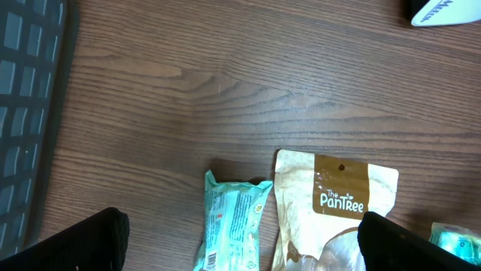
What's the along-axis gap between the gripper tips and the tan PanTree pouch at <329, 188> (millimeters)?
Roughly 149 mm ahead of the tips.
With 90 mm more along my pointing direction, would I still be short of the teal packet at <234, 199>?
yes
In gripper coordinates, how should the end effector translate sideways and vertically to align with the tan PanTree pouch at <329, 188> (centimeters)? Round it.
The gripper should go 10 cm to the right and 10 cm down.
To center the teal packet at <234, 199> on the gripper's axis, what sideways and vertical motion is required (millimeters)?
The sideways and vertical offset from the gripper's axis to the teal packet at <234, 199> is 7 mm to the left and 107 mm down.
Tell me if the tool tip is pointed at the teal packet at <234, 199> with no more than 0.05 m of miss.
no
